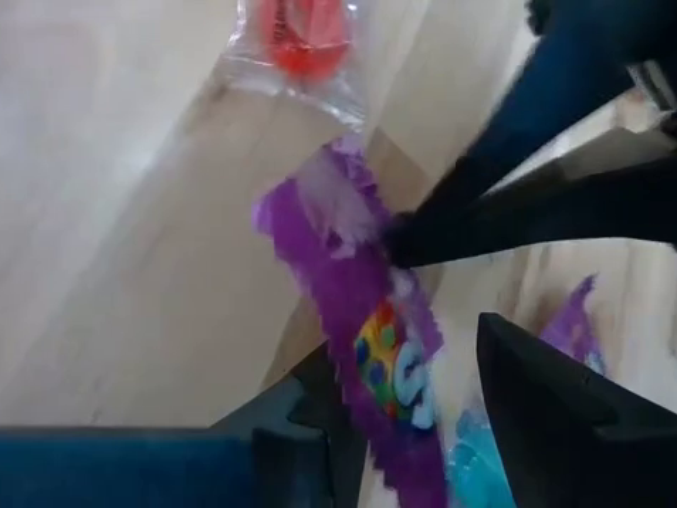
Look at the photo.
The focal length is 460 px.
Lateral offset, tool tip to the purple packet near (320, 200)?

29 mm to the left

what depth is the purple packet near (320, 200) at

120 mm

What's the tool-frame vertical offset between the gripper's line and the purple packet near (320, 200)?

28 mm up

